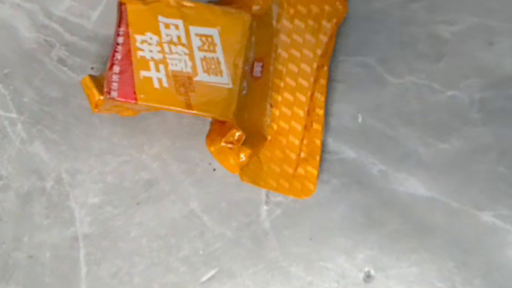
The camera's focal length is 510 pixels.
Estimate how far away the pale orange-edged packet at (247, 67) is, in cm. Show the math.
Actual size ≈ 6.6 cm
Opposite edges: (113, 44), (327, 81)
Size in pixels = sqrt((327 - 113)^2 + (81 - 44)^2) = 217 px
Distance from the camera = focal length * actual size / size in pixels = 510 * 6.6 / 217 = 15.5 cm
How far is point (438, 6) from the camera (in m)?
0.153
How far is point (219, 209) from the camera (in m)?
0.171
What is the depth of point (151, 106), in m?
0.152
